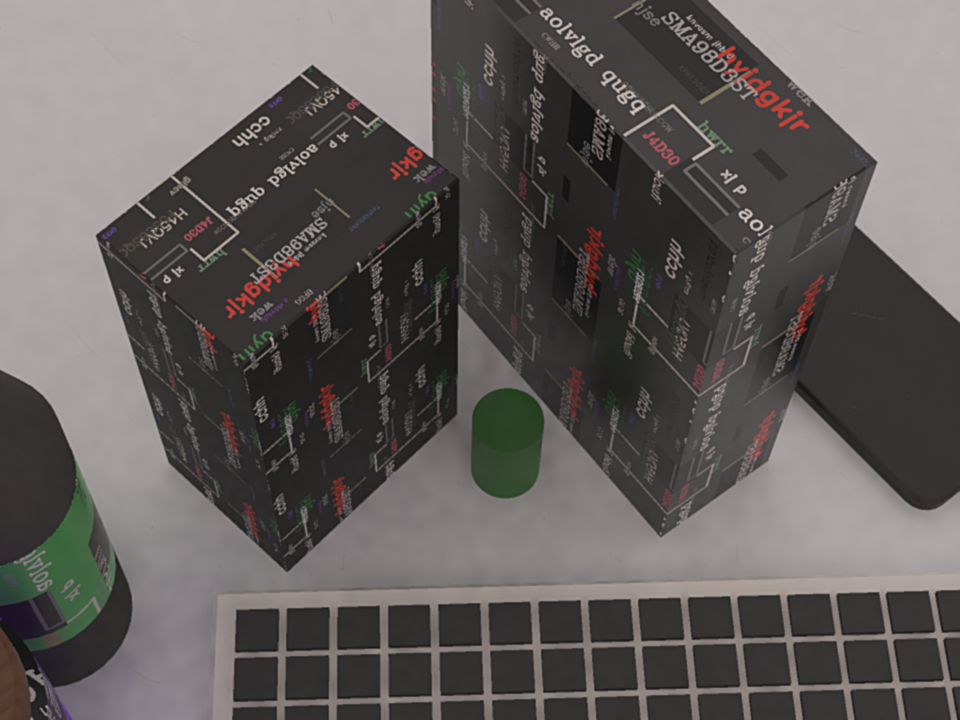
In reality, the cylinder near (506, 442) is one inch wide.
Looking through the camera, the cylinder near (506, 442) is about twenty-six inches away.
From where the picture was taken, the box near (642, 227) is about twenty-one inches away.
